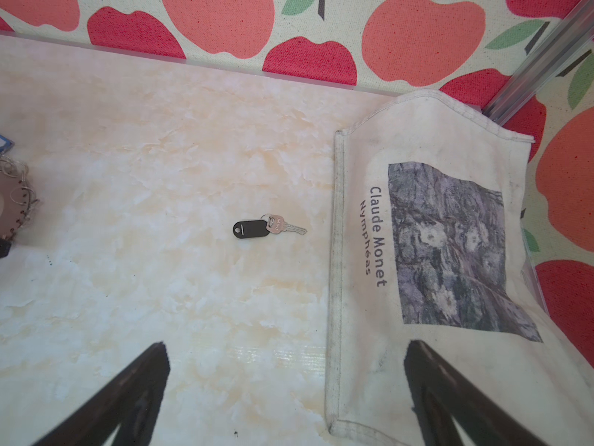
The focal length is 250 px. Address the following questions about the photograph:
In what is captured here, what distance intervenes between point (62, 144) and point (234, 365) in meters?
0.380

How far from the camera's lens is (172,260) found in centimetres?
30.0

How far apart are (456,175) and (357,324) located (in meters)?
0.202

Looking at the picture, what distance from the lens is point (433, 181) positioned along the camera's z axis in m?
0.284

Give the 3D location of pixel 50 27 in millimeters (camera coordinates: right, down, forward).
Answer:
(-469, -347, 439)

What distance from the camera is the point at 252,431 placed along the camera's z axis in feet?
0.810

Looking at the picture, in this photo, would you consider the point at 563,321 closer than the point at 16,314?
No

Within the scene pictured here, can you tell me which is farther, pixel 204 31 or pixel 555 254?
pixel 204 31

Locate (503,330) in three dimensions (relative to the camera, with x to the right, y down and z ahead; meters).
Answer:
(0.179, 0.088, 0.228)

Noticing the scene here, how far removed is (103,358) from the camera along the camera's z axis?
0.836ft

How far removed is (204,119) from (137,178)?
5.30 inches

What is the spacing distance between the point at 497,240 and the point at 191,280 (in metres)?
0.356

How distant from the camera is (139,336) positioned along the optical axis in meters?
0.266

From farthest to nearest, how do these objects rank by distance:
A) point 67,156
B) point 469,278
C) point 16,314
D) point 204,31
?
1. point 204,31
2. point 67,156
3. point 16,314
4. point 469,278

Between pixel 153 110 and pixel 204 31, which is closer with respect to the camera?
pixel 153 110

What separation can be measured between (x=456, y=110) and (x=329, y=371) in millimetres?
325

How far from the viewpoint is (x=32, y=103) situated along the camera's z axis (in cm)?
36.7

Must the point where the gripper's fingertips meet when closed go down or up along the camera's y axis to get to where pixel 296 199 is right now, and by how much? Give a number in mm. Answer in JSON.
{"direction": "up", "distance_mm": 78}

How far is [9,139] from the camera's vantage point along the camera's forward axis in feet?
1.112

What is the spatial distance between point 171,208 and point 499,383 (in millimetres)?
373

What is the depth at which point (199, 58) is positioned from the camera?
1.532 feet

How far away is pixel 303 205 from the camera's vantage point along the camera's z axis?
0.349m

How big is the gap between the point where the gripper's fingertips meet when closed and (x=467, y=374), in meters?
0.189

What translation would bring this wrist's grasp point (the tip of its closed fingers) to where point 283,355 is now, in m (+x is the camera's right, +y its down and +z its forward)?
(-0.011, 0.087, 0.179)

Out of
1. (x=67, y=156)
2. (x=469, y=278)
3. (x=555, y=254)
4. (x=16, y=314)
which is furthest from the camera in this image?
(x=555, y=254)

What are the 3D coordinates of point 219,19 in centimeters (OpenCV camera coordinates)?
(-13.4, -32.7, 40.8)

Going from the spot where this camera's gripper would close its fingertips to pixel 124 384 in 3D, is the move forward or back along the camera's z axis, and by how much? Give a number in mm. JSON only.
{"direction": "back", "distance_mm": 25}
